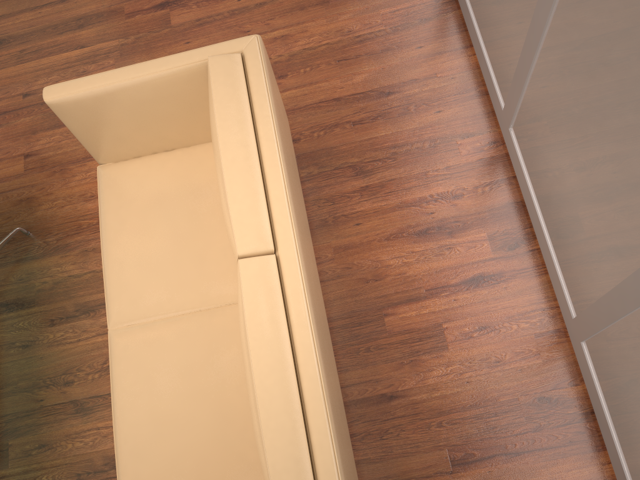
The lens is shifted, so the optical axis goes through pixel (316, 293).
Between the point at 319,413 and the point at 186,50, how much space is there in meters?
2.35

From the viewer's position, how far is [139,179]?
238 centimetres

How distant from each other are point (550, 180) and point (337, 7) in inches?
62.9

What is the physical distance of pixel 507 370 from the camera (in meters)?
2.35

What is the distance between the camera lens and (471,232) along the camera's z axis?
8.36 ft

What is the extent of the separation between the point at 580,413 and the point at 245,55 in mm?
1933

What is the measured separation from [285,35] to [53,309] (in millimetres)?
1884

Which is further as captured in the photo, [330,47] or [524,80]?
[330,47]

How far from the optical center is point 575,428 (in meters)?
2.25

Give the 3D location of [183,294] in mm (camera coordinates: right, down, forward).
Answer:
(-530, 2, 2207)

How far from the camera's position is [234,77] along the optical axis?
1964 millimetres

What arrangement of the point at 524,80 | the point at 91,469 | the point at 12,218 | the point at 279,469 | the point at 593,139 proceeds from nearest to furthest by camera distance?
1. the point at 279,469
2. the point at 593,139
3. the point at 524,80
4. the point at 91,469
5. the point at 12,218

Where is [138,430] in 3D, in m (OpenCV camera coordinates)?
(-0.66, 0.51, 2.05)

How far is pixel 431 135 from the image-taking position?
2715mm

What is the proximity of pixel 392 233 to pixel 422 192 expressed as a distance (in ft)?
0.82

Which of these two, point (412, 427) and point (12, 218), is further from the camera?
point (12, 218)

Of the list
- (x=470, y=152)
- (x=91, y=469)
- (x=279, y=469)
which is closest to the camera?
(x=279, y=469)

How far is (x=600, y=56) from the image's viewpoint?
1.62m

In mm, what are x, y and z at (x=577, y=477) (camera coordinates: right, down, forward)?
(1042, 735, 2202)

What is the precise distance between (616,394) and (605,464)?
0.37 meters

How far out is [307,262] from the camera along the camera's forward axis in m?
1.90

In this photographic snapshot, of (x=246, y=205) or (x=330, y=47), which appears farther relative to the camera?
(x=330, y=47)

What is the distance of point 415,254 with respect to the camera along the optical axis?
101 inches
